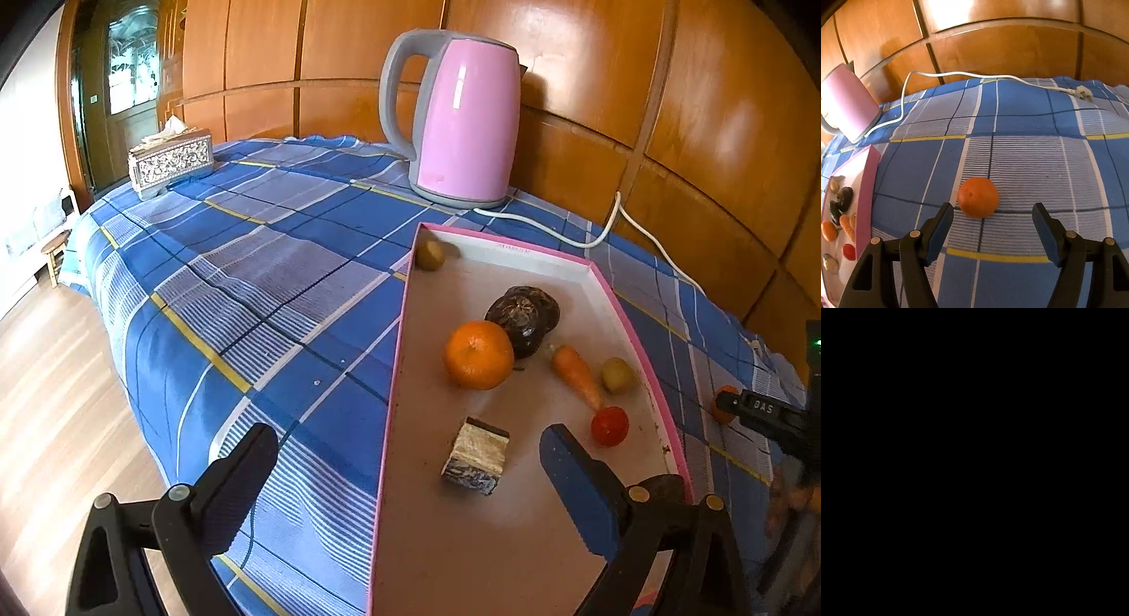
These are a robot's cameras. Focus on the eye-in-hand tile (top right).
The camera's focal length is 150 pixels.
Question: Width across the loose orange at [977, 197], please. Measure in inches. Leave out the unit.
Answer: 1.5

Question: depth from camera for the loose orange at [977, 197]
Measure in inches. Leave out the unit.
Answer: 4.7

